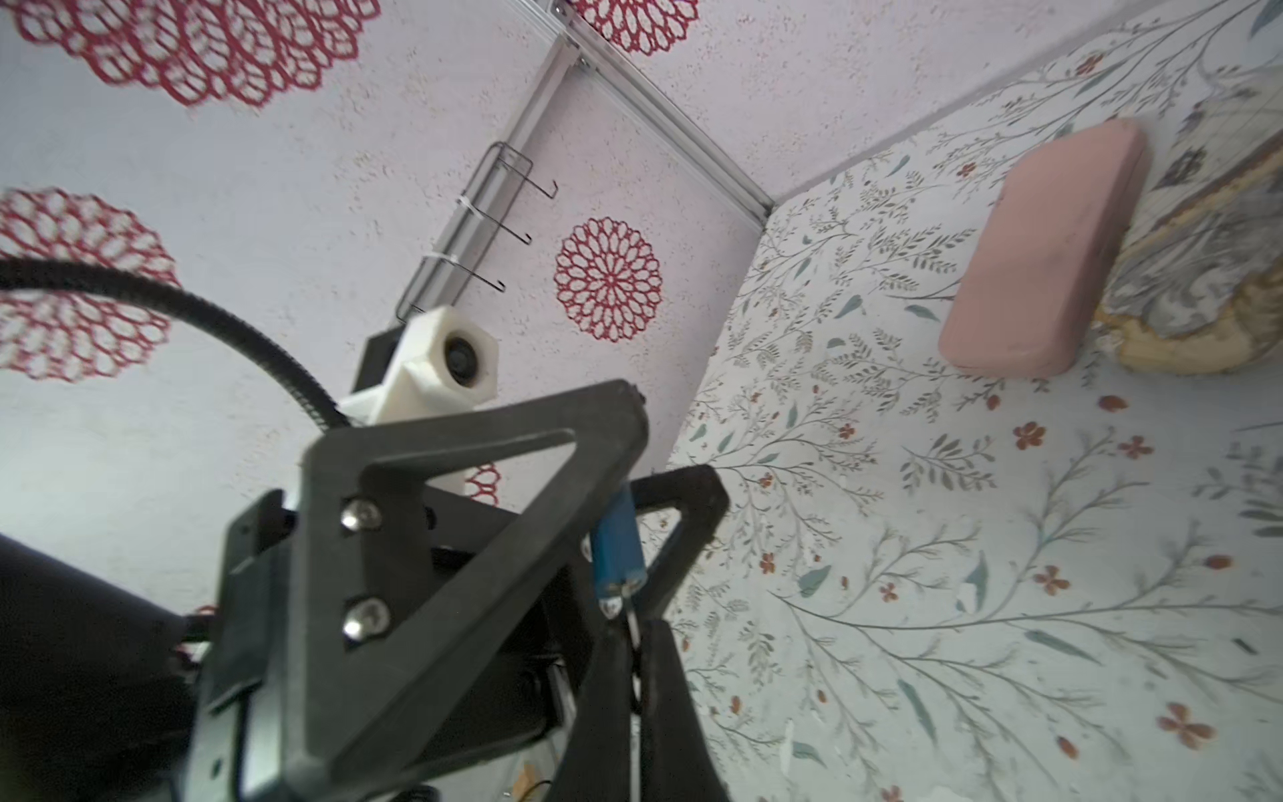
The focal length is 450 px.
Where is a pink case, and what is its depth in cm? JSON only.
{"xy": [1049, 243], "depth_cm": 28.0}
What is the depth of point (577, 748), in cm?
6.3
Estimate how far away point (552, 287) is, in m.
0.628
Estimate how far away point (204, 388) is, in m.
0.473
